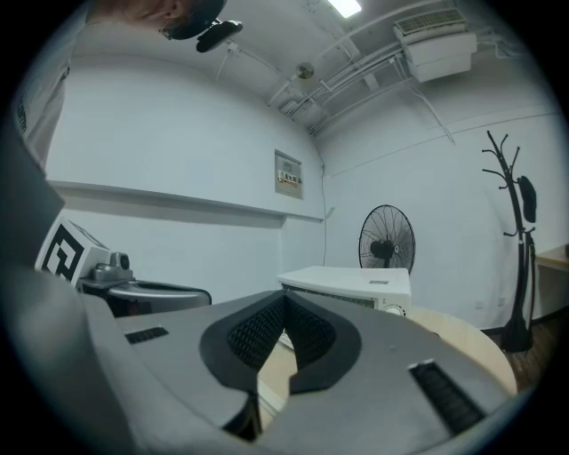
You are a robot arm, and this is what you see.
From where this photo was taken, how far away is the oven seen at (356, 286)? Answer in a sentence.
Its depth is about 29.1 centimetres.
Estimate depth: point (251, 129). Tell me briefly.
Looks like 128.0 centimetres.
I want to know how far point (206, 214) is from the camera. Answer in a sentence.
It's roughly 104.9 centimetres from the lens.
